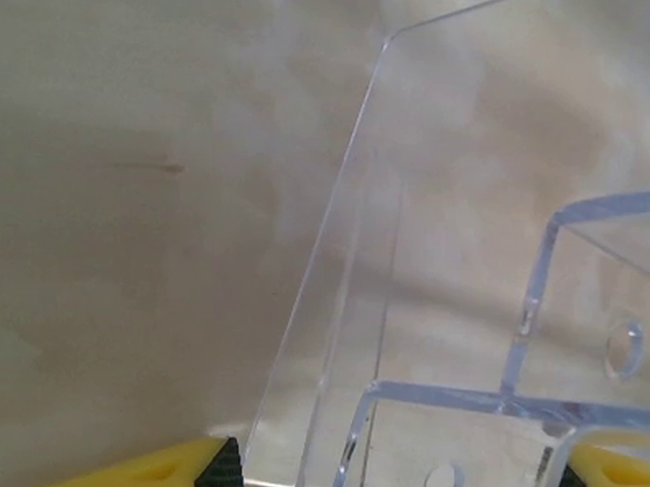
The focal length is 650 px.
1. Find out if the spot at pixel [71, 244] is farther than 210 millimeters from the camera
no
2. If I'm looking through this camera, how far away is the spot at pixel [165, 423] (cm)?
9.5 centimeters
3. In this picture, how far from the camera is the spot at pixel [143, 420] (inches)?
3.7 inches
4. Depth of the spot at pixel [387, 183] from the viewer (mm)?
112 millimeters
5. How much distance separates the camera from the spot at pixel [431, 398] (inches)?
4.8 inches
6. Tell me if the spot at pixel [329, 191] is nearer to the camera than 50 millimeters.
no
